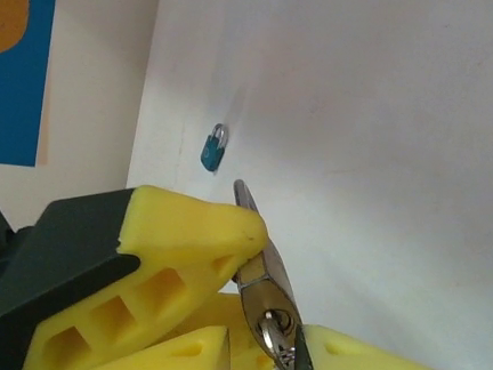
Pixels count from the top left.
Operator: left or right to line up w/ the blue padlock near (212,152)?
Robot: Left
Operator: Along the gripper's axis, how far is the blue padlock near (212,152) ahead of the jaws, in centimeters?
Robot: ~30.1 centimeters
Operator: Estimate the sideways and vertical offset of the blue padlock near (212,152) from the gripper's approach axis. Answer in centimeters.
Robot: Left by 4.4 centimeters and down by 7.9 centimeters
